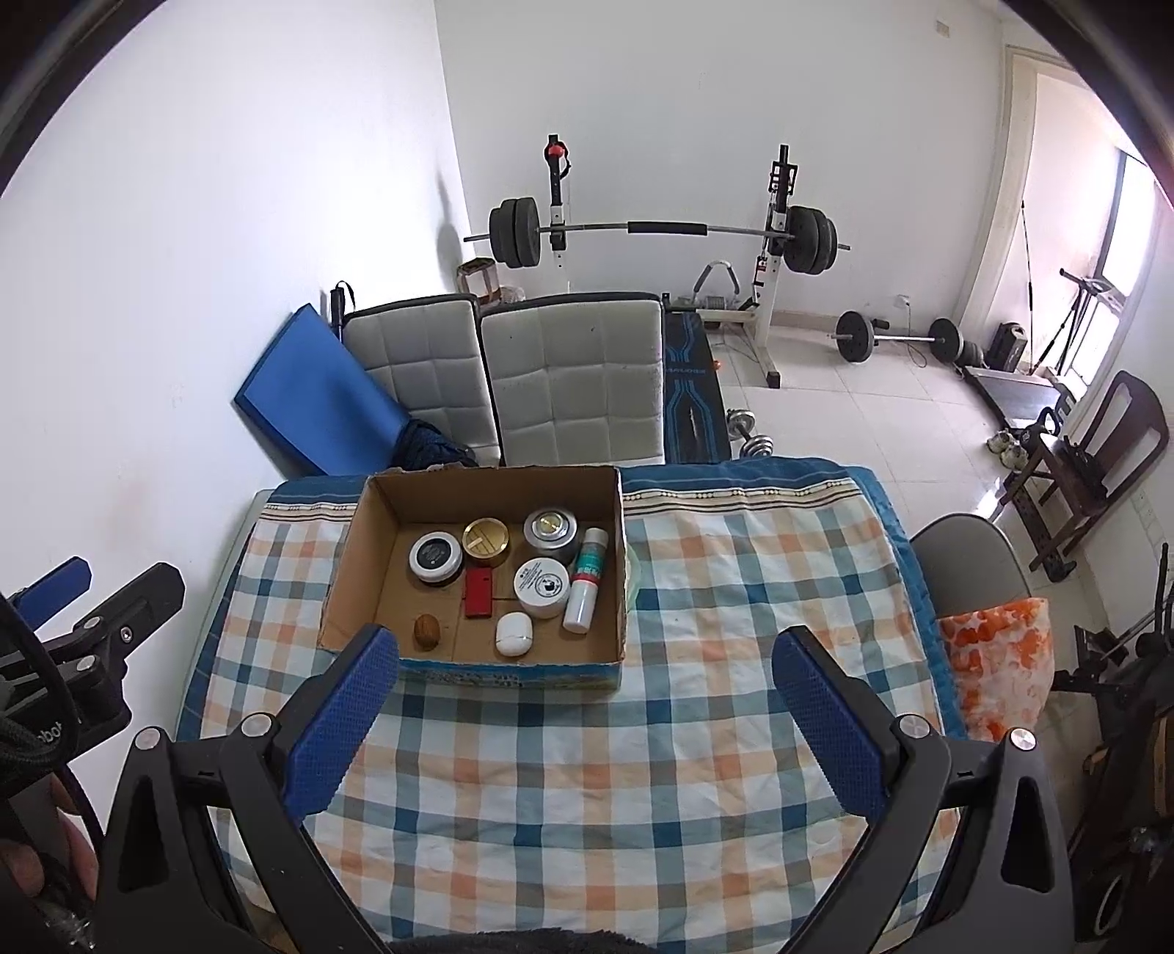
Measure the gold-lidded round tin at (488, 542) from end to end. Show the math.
True size ≈ 6.4 cm
Opposite edges: (461, 542), (508, 542)
Size in the image = 508 − 461 = 47 px
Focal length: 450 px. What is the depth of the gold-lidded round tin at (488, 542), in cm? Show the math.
Depth = focal length × true size ÷ size in the image = 450 × 6.4 ÷ 47 = 61.3 cm
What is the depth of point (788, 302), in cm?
217.8
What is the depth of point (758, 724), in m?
0.433
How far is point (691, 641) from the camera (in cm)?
50.7
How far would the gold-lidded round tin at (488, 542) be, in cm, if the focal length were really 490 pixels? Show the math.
Depth = focal length × true size ÷ size in the image = 490 × 6.4 ÷ 47 = 66.7 cm
